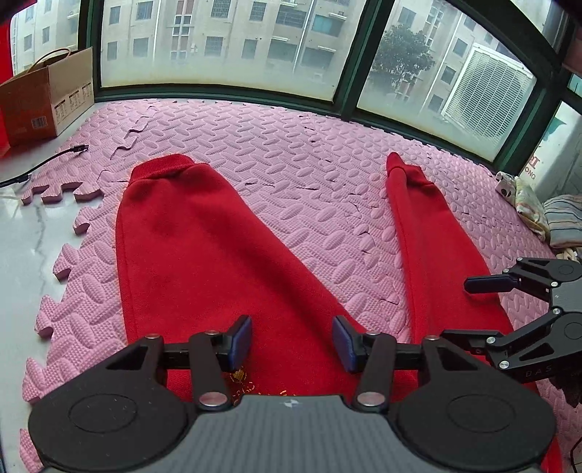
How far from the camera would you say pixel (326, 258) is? 24.4 cm
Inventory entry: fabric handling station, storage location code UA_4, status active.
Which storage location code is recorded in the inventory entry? UA_4
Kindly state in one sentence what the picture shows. The picture shows two black grippers near a piece of red fabric laid out on a pink mat in front of windows.
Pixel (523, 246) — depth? 39.2 cm
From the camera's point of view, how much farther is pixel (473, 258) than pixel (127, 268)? 9.9 cm
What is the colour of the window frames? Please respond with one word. Green
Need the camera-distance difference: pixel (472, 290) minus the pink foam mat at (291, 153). -12.8 cm
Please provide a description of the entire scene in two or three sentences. Red fabric lies spread over a pink, textured mat beside a row of windows, with a black gripper in the foreground and another black robotic gripper at the right. A cardboard box stands at the upper left, and some folded fabric rests near the right edge. Buildings and an air-conditioning unit are visible outside the windows.
